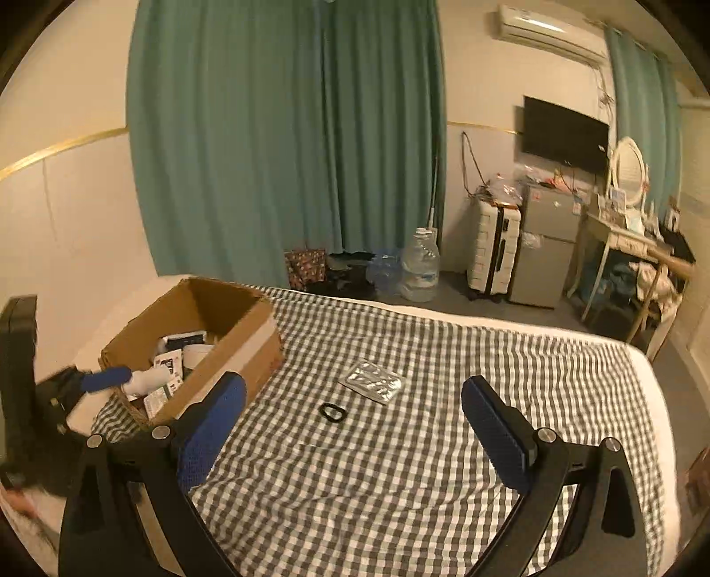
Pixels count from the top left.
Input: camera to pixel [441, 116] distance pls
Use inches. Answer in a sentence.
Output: In this image, the depth of pixel [441, 116] is roughly 58.7 in.
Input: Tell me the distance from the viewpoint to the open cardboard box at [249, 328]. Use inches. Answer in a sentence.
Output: The z-distance from the camera to the open cardboard box at [249, 328] is 14.6 in.
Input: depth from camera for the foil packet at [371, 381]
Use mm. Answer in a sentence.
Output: The foil packet at [371, 381] sits 436 mm from the camera.
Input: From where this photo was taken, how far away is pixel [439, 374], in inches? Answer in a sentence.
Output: Relative to the camera, pixel [439, 374] sits at a depth of 17.4 in.
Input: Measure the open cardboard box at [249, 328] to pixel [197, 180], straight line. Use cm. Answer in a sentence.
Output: Pixel [197, 180] lies at a distance from the open cardboard box at [249, 328] of about 86.8 cm.
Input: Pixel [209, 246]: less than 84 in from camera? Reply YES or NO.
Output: YES
